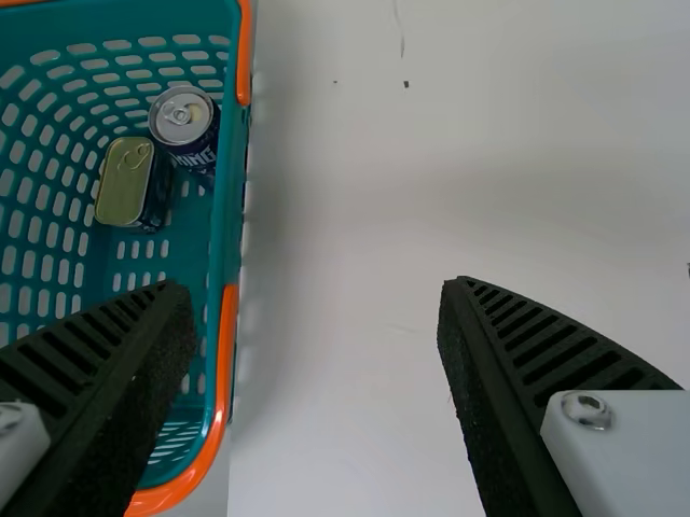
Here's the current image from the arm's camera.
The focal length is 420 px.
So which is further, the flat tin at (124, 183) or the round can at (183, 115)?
The flat tin.
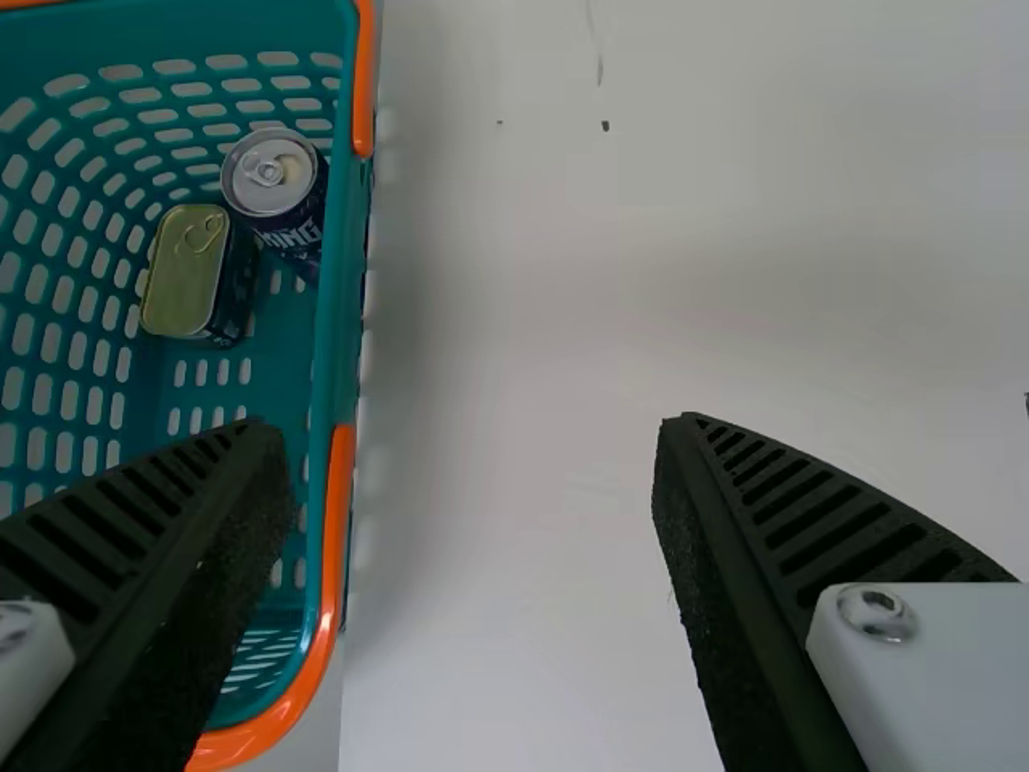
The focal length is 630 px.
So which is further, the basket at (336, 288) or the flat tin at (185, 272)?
The flat tin.
